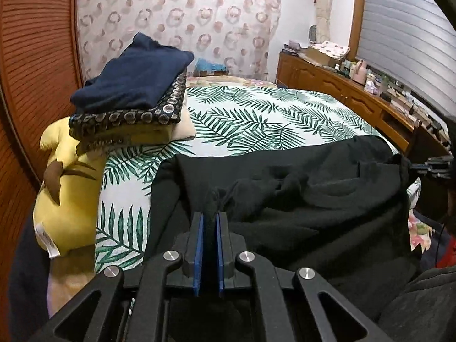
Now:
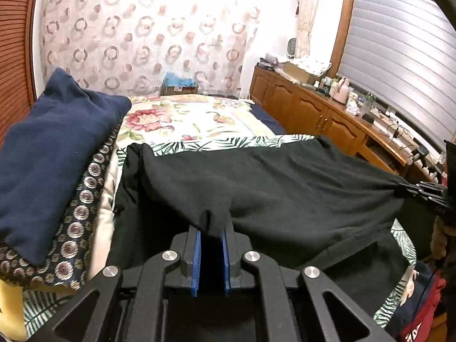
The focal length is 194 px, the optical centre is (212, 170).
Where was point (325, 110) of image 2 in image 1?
[345, 90]
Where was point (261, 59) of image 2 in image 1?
[285, 45]
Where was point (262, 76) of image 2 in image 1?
[287, 62]
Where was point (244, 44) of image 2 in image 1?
[268, 32]
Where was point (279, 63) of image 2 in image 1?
[301, 48]
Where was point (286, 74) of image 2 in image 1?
[308, 58]
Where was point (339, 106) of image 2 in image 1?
[358, 86]
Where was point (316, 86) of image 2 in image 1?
[336, 68]
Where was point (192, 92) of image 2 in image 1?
[224, 75]
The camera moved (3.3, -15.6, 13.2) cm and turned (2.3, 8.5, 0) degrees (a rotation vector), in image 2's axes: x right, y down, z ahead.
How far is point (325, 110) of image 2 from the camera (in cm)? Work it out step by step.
In image 1: (345, 90)
Lens distortion: too large to triangulate
Estimated depth ≈ 132.6 cm
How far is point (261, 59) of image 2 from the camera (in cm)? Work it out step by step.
In image 1: (285, 45)
Lens distortion: too large to triangulate
Estimated depth ≈ 191.4 cm
